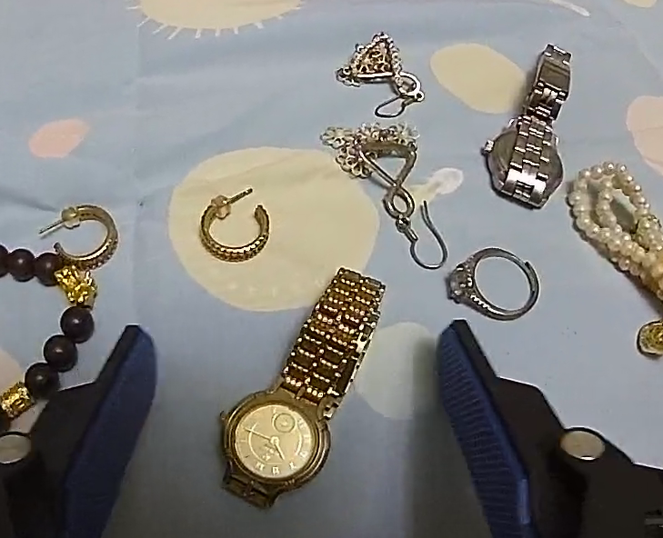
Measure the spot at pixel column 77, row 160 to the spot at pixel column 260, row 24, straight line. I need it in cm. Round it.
Roughly 8 cm.

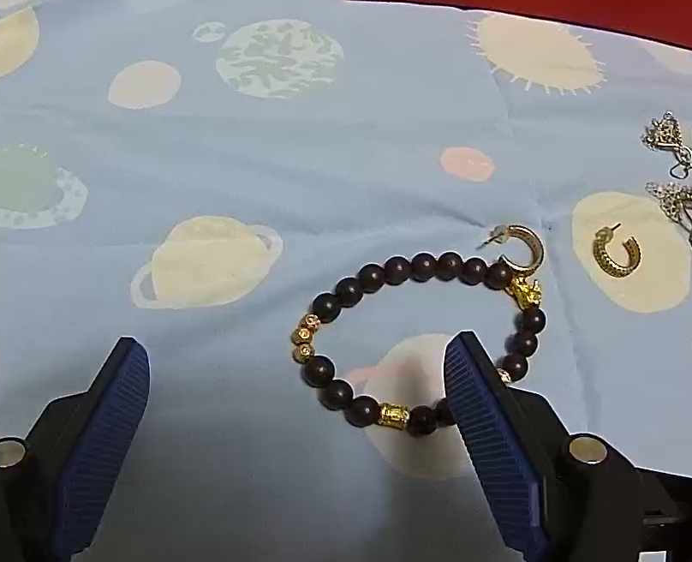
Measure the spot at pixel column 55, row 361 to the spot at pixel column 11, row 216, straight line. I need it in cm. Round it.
Roughly 6 cm.

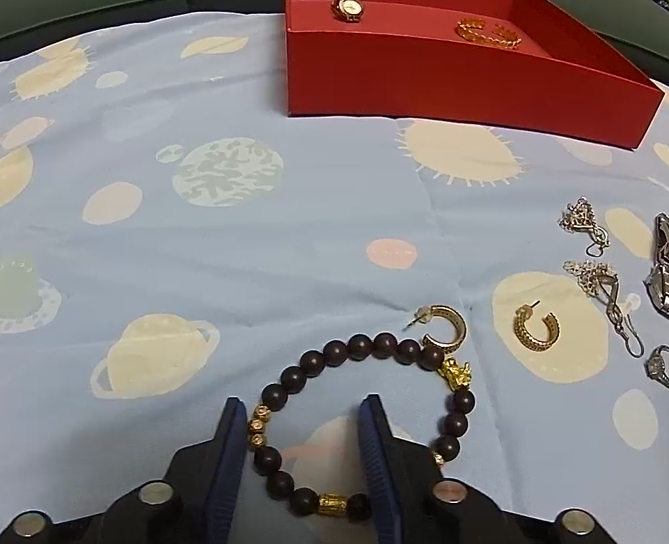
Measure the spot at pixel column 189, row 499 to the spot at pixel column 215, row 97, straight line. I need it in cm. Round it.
Roughly 22 cm.

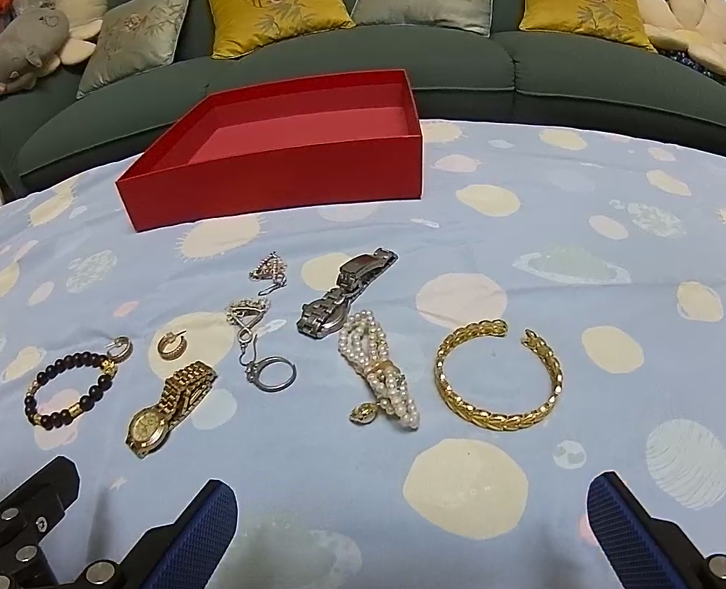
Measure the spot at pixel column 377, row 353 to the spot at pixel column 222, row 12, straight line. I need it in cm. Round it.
Roughly 139 cm.

